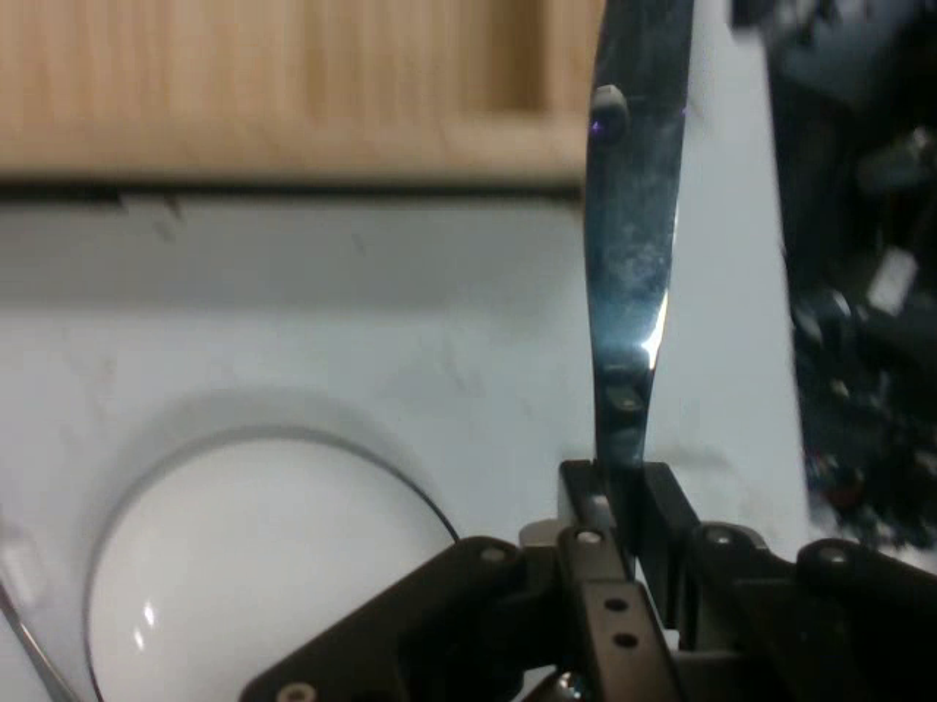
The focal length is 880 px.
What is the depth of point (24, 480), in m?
0.418
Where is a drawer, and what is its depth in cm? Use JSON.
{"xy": [295, 88], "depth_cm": 39.9}
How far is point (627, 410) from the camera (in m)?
0.172
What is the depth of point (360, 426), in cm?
41.1
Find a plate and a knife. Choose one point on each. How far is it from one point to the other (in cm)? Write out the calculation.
Plate: pixel (236, 562), depth ≈ 41.3 cm
Knife: pixel (637, 220), depth ≈ 16.4 cm
Difference across the image ≈ 18.6 cm
Depth difference = 41.3 - 16.4 = 24.9 cm
Straight-line distance = √(difference across the image² + depth difference²) = √(18.6² + 24.9²) = 31.1 cm
